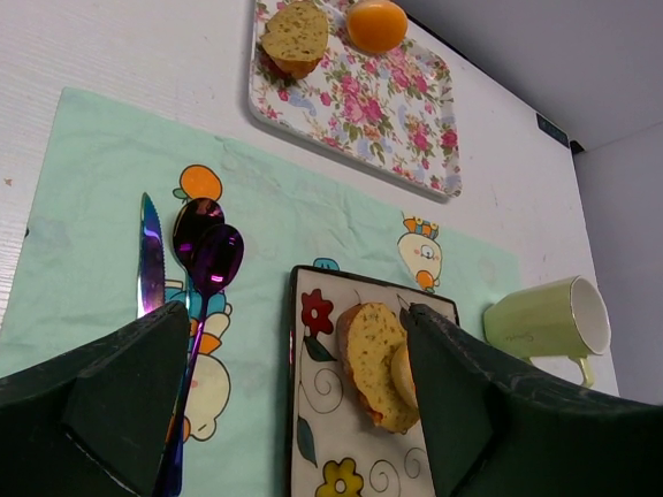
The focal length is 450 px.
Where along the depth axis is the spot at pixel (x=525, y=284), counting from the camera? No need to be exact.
630 millimetres

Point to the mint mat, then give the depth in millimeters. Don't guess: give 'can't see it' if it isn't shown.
(x=92, y=189), 309 millimetres

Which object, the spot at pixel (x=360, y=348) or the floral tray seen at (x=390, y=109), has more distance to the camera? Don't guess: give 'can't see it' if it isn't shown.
the floral tray seen at (x=390, y=109)

